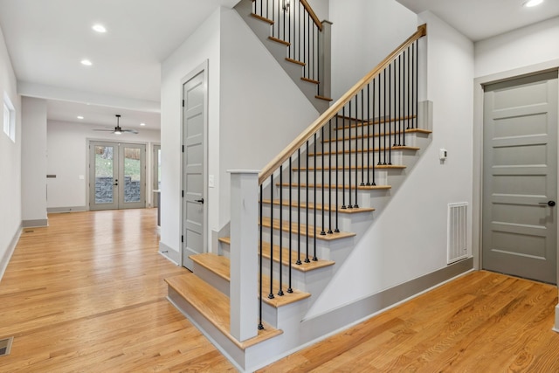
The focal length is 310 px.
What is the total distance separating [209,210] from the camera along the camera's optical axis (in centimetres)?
336

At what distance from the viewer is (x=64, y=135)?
959 cm

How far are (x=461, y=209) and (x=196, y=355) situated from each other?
322cm

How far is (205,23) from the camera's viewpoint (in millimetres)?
3400

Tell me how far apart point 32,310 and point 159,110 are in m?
5.33

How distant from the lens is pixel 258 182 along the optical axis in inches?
75.7

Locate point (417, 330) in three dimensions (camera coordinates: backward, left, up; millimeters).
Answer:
(-2381, -1047, -1097)

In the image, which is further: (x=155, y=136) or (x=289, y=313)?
(x=155, y=136)

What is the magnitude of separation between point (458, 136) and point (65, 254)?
553cm

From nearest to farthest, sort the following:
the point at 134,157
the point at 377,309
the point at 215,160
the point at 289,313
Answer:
the point at 289,313, the point at 377,309, the point at 215,160, the point at 134,157

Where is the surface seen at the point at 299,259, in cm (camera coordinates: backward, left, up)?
(-223, -14, -52)

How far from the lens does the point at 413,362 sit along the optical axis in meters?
1.98

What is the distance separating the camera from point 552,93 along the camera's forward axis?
130 inches

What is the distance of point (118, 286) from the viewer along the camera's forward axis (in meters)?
3.32

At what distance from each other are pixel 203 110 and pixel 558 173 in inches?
149

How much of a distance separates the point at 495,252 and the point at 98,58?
592cm

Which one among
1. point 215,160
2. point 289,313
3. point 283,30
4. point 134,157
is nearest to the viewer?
point 289,313

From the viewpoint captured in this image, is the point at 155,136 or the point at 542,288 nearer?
the point at 542,288

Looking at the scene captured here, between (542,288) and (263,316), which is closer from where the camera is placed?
(263,316)

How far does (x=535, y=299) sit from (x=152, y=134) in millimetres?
11125

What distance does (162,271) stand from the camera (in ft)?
12.5

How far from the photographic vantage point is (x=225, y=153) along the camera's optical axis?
10.4 feet

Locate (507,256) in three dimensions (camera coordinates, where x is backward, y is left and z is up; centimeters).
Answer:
(-367, -267, -82)
